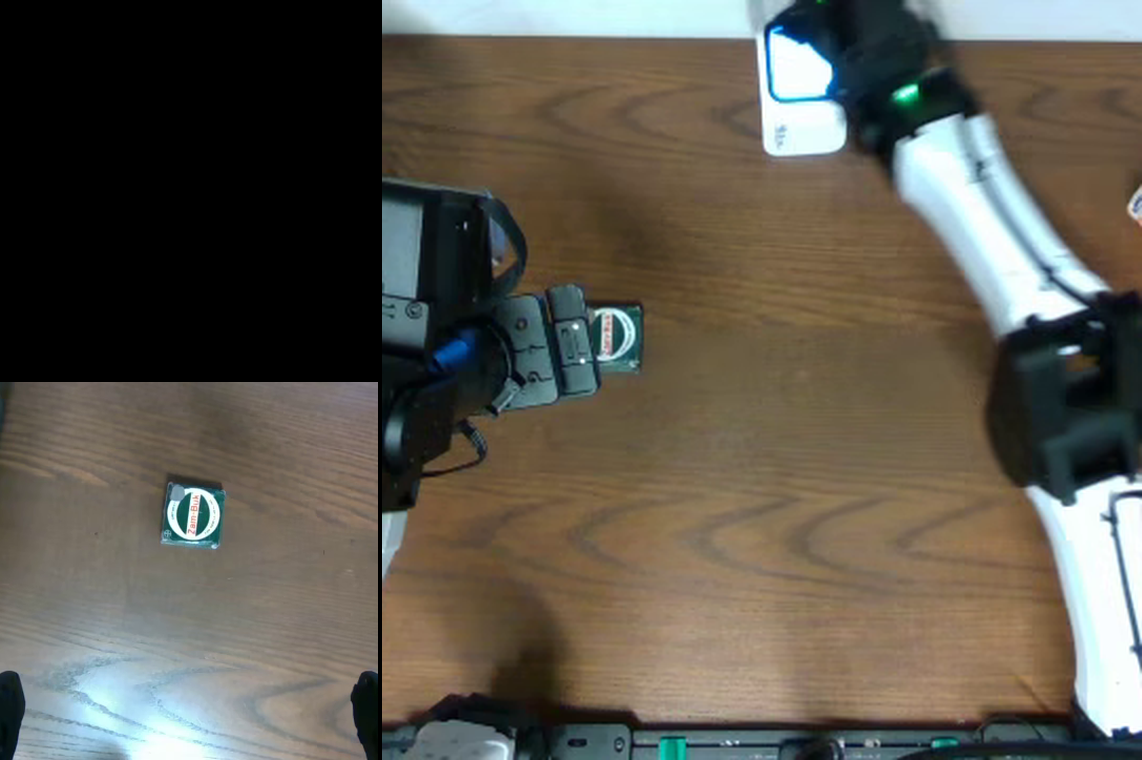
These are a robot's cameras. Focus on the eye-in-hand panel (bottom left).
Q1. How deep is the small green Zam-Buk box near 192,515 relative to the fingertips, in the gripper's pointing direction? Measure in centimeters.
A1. Something like 28.1cm.

